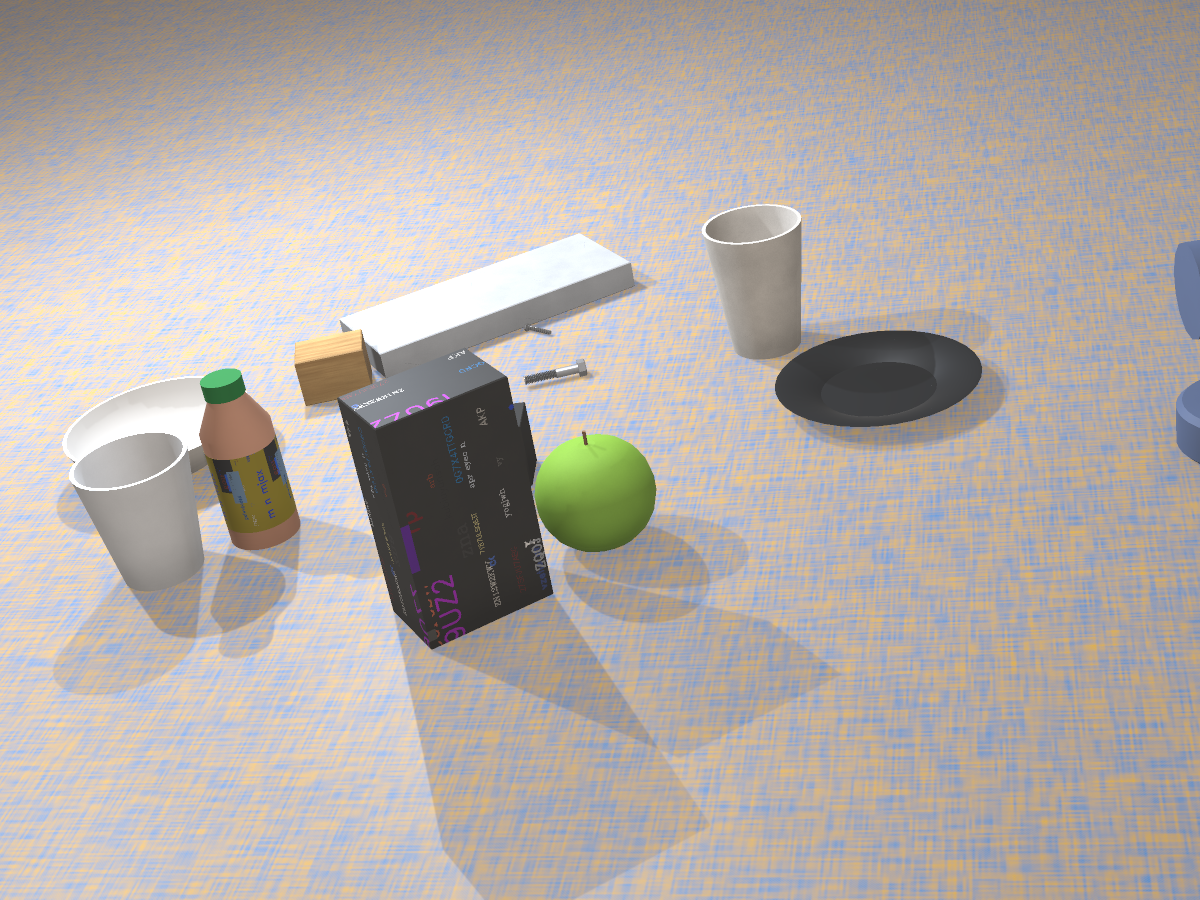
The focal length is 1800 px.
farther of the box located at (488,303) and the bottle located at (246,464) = box
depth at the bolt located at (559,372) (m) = 1.5
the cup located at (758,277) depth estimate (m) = 1.4
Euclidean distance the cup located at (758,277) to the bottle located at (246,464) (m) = 0.4
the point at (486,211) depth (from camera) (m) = 1.9
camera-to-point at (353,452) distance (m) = 1.2
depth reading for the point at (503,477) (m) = 1.2
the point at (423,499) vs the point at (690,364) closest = point at (423,499)
